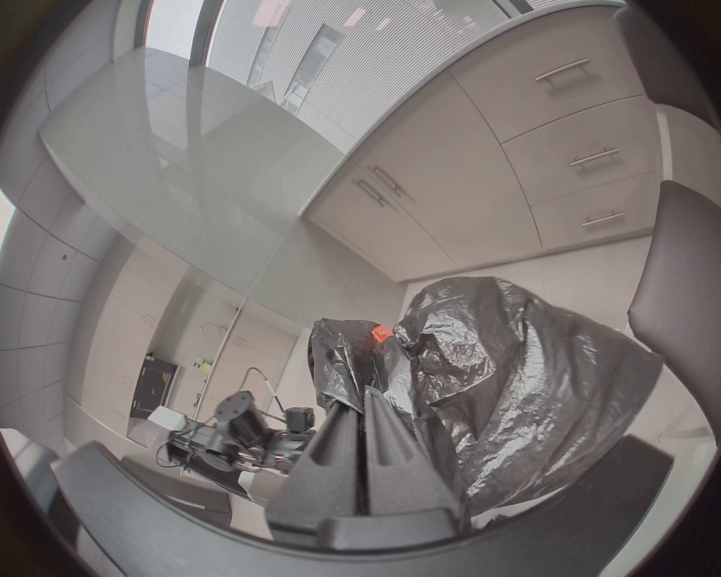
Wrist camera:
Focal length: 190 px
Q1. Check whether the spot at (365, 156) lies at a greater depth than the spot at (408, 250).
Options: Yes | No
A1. No

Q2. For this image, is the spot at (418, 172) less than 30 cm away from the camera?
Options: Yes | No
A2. No

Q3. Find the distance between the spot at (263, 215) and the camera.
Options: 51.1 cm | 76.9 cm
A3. 76.9 cm

